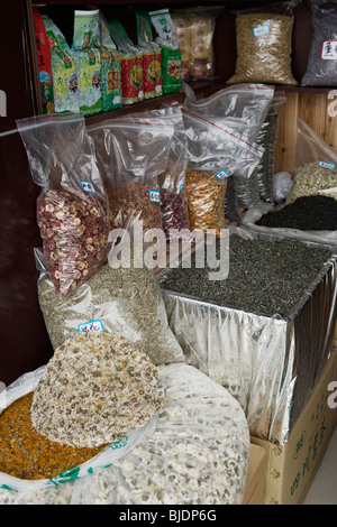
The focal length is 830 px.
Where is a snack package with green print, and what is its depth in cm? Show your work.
Location: (88, 61)
Opposite edges: (84, 11), (90, 114)
Size in pixels = sqrt((90 - 84)**2 + (114 - 11)**2) = 103 px
Actual size ~ 27.0 cm
Distance = focal length * actual size / size in pixels = 830 * 27.0 / 103 = 217.6 cm
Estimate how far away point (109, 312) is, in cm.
201.6
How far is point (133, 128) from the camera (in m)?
2.310
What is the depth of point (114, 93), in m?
2.322
